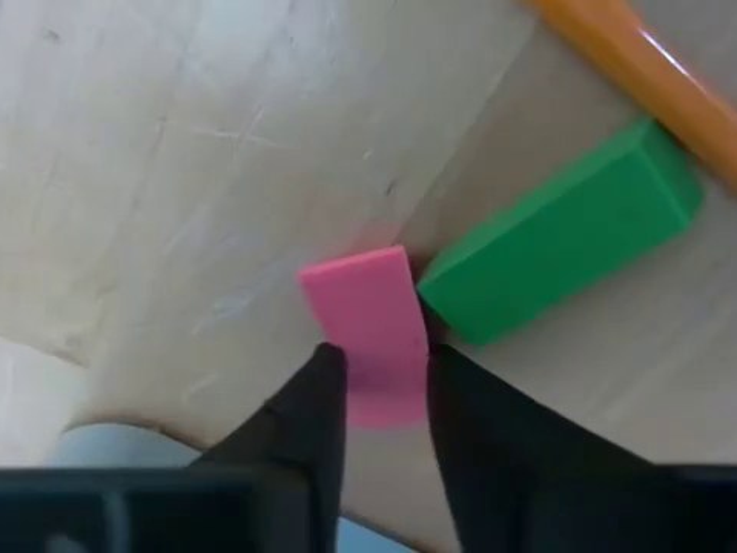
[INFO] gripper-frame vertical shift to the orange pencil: Up by 5.2 cm.
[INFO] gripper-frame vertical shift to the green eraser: Up by 3.5 cm.
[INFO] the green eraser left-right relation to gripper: Right.
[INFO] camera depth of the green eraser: 8.2 cm.
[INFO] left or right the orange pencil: Right.
